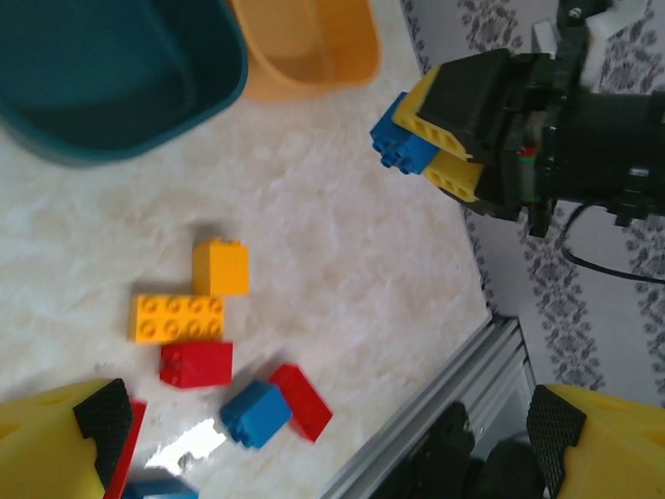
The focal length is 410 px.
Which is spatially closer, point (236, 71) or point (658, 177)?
point (658, 177)

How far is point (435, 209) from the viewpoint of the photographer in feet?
1.798

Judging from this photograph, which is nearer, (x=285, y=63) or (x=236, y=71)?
(x=236, y=71)

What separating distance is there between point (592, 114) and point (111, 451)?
0.235 meters

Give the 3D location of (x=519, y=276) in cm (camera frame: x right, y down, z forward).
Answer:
(30.7, 3.6, 64.6)

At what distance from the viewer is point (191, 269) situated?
0.317 m

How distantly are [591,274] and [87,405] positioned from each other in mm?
650

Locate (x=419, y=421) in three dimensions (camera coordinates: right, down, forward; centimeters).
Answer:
(10.9, 19.7, 47.6)

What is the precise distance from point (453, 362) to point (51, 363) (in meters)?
0.455

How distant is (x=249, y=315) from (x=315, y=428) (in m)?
0.113

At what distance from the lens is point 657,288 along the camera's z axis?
523 millimetres

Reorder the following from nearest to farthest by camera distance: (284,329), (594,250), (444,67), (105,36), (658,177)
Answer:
(658,177), (444,67), (105,36), (284,329), (594,250)

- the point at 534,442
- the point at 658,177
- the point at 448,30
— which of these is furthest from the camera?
the point at 448,30

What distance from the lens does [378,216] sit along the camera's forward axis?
47.0 centimetres

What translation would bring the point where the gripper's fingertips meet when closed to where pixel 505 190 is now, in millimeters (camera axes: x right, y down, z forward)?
(99, -69, 132)

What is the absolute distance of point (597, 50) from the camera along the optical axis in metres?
0.225

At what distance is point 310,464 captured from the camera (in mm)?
372

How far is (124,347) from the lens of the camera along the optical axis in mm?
279

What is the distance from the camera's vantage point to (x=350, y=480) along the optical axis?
40.2 cm

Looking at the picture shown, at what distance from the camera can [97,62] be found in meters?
0.284

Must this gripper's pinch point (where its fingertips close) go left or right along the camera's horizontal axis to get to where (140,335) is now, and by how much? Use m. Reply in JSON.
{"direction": "left", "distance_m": 0.124}

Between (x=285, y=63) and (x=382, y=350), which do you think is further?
(x=382, y=350)

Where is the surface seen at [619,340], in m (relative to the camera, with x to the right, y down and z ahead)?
(0.418, 0.124, 0.575)

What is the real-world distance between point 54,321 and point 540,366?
68.8 cm

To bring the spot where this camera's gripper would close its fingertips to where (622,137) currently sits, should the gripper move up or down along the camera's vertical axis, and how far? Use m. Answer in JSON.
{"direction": "up", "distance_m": 0.088}

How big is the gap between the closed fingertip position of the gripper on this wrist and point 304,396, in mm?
269

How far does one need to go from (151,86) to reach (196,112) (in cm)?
5.8
